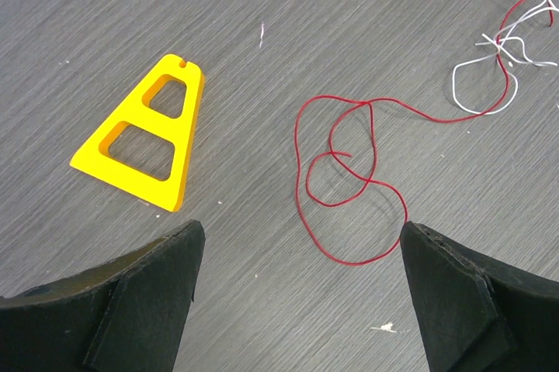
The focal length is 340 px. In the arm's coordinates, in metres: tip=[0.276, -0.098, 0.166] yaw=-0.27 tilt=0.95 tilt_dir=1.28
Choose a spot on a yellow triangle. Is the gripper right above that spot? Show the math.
Yellow triangle: pixel (92, 162)
Where the gripper would land: (303, 221)
Error right in the picture ≈ -0.177 m
Error up in the picture ≈ 0.048 m
Picture right, in the arm's axes = (cos(yaw), sin(yaw)) = (cos(-0.27), sin(-0.27)) = (0.964, -0.267)
Picture up, in the arm's axes = (-sin(yaw), cos(yaw)) = (0.267, 0.964)
Move = error right * picture right + error up * picture up = -0.177 * (0.964, -0.267) + 0.048 * (0.267, 0.964) = (-0.158, 0.094) m
Goal = tip + move = (0.276, -0.098) + (-0.158, 0.094) = (0.118, -0.004) m
Length of the move = sqrt((-0.158)^2 + 0.094^2) = 0.184 m
Lined up (within 0.02 m)? 0.184 >= 0.02, so no
